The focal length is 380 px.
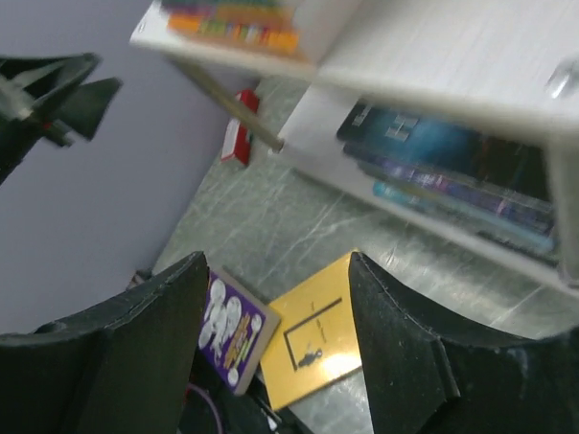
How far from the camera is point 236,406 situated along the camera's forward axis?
0.582 m

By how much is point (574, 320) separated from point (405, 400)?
0.415m

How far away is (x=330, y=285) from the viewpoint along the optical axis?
55.1 centimetres

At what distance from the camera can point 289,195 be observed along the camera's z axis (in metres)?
0.689

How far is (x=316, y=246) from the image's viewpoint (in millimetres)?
609

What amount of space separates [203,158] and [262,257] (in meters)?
0.340

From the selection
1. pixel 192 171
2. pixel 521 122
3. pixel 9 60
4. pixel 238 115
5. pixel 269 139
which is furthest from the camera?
pixel 192 171

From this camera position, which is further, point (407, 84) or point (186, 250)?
point (186, 250)

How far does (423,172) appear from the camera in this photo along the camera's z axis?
338 millimetres

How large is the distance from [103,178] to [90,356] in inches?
30.54

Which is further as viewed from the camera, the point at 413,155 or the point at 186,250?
the point at 186,250

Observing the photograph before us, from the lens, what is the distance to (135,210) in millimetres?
821

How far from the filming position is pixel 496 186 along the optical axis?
0.283 m

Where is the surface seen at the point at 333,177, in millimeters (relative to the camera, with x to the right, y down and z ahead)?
(64, -58, 557)

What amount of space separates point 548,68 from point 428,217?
30.8 centimetres

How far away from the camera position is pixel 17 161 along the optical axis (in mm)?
389

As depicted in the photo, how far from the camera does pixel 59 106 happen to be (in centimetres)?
36.3

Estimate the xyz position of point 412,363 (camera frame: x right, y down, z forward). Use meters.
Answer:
(0.023, 0.028, 0.071)

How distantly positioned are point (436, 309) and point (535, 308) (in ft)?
1.315

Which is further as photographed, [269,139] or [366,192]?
[269,139]

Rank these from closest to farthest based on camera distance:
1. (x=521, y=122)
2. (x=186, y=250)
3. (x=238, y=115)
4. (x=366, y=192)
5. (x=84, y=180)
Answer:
(x=521, y=122)
(x=366, y=192)
(x=238, y=115)
(x=84, y=180)
(x=186, y=250)

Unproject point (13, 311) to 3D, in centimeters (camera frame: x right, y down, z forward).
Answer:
(-53.3, 18.4, 72.1)

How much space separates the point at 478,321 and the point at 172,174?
0.675m
